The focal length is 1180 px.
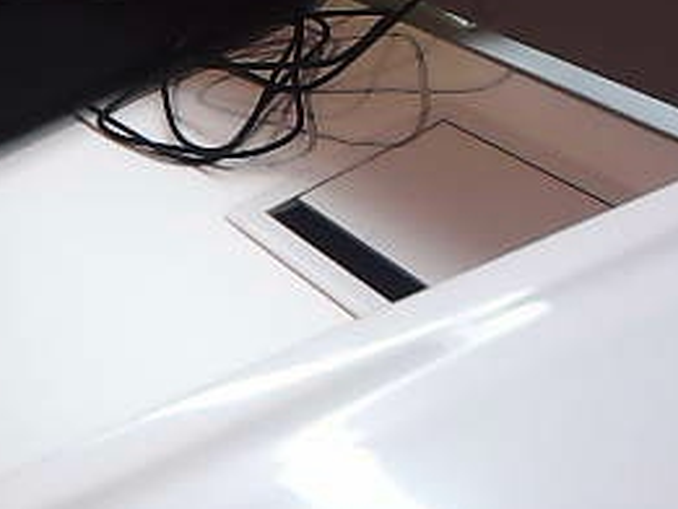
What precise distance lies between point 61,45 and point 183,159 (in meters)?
0.107

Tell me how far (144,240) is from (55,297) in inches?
1.76

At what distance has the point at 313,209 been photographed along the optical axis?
0.474m

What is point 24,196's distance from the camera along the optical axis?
0.502m

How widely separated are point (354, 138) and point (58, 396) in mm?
182

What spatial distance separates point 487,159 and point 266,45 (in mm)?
150

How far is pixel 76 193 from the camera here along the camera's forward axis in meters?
0.500

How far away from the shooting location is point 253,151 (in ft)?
1.670

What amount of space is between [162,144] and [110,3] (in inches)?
4.48

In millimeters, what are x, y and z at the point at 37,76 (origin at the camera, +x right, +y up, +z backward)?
(-141, 83, -545)

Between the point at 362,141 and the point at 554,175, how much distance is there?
0.084 meters

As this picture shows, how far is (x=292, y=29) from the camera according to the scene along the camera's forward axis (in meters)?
0.593

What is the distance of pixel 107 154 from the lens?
0.523 m

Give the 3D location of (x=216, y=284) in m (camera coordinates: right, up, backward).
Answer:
(-0.046, -0.011, -0.442)

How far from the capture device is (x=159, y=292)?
1.451ft

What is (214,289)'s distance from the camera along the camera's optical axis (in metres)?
0.439

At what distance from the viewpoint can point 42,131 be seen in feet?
1.787

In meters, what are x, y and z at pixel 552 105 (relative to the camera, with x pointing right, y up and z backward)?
(0.090, 0.063, -0.517)
